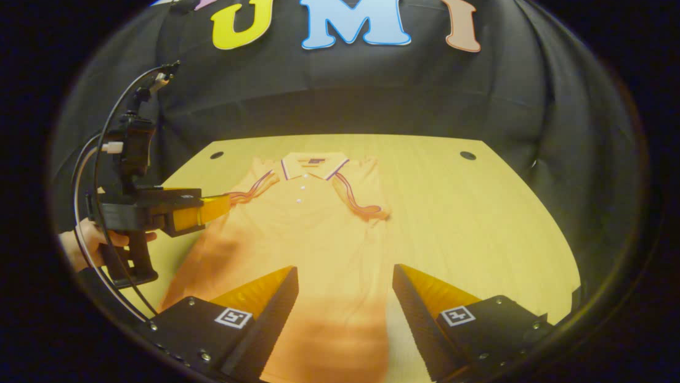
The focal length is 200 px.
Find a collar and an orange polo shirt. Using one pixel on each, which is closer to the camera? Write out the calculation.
Collar: pixel (329, 161), depth ≈ 51.2 cm
Orange polo shirt: pixel (304, 220), depth ≈ 35.0 cm
Comparison: 35.0 < 51.2
Closer: orange polo shirt
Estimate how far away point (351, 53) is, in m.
0.507
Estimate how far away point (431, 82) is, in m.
0.538
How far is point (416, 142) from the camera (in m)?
0.615
